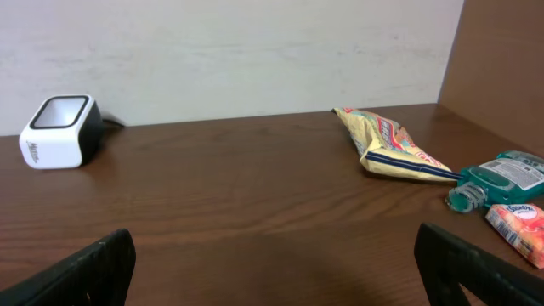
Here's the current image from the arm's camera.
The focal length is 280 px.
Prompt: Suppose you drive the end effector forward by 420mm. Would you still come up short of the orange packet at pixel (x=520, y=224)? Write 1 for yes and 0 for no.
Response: 0

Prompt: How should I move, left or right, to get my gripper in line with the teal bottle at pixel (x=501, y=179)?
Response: Right.

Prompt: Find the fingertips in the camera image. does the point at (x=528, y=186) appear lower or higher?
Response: Higher.

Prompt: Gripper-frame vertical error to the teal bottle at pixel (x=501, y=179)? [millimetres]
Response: Down by 111mm.

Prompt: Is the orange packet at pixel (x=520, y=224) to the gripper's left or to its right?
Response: Right.

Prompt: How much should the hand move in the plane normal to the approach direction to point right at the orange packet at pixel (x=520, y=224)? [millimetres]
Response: Right by 276mm / down by 127mm.

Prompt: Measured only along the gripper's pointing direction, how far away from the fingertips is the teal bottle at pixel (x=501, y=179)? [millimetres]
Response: Roughly 242mm.

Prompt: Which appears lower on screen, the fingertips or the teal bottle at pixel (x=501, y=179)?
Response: The fingertips.

